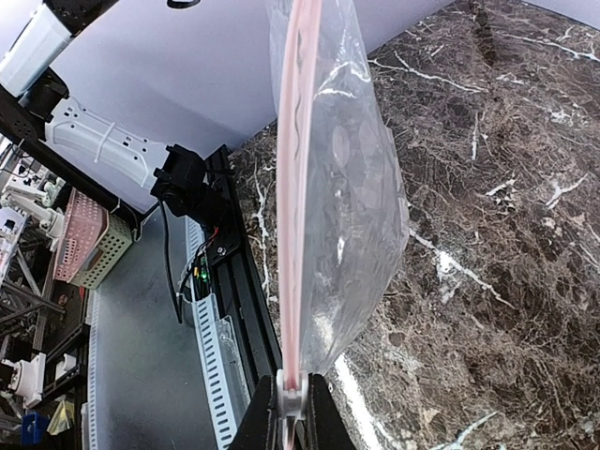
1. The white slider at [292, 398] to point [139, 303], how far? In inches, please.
23.0 inches.
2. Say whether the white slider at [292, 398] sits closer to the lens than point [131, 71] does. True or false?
True.
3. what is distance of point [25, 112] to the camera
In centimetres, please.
31.9 centimetres.
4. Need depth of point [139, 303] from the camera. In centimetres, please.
57.5 centimetres.
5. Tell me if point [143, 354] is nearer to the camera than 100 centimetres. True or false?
True.
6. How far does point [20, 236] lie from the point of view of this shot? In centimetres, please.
254.8 centimetres.
